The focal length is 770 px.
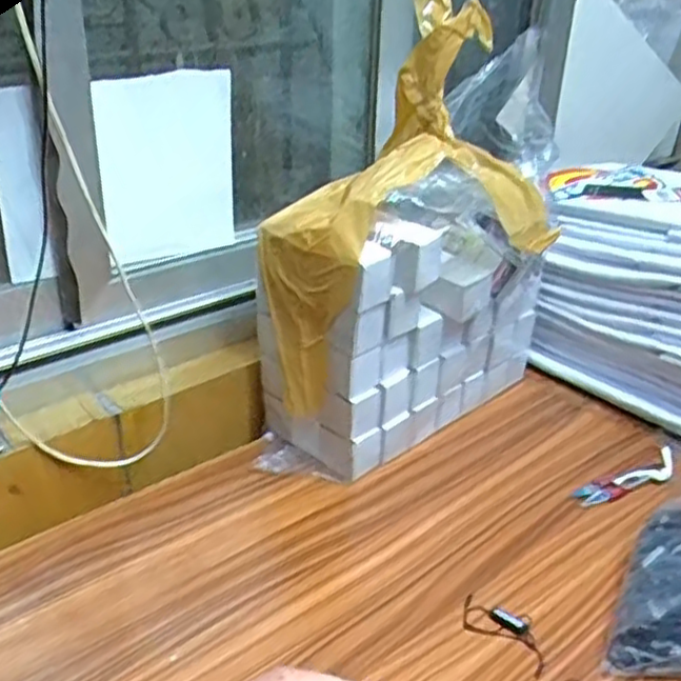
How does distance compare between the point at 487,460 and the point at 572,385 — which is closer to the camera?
the point at 487,460

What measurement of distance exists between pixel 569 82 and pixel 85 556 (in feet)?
3.263

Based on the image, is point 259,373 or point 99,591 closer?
point 99,591

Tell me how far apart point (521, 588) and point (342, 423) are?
0.664 ft

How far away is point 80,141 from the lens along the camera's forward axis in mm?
625

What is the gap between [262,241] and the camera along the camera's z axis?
2.218 ft

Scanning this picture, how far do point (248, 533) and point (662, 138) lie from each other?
0.989 m

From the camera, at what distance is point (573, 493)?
2.300ft

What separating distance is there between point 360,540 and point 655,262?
0.392m

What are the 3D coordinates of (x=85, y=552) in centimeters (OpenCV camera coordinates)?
(-20.5, 17.0, 61.4)

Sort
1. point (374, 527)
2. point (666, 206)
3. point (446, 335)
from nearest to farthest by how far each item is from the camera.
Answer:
point (374, 527) → point (446, 335) → point (666, 206)

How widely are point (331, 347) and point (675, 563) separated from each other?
0.313 meters

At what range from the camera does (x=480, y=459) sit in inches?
29.69

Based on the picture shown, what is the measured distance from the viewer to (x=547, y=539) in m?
0.652

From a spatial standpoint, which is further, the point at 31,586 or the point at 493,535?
the point at 493,535

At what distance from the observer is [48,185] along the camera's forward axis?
62.7 cm

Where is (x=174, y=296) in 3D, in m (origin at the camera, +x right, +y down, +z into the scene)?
(-0.178, -0.047, 0.819)

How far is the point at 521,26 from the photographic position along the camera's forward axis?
3.346ft

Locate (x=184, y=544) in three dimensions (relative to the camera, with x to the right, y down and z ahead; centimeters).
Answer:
(-12.8, 16.8, 62.7)

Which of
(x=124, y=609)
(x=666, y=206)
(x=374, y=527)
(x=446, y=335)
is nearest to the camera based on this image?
(x=124, y=609)

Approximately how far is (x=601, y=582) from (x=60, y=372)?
0.485m

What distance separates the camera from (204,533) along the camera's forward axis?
0.641m

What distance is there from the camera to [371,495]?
0.683 metres
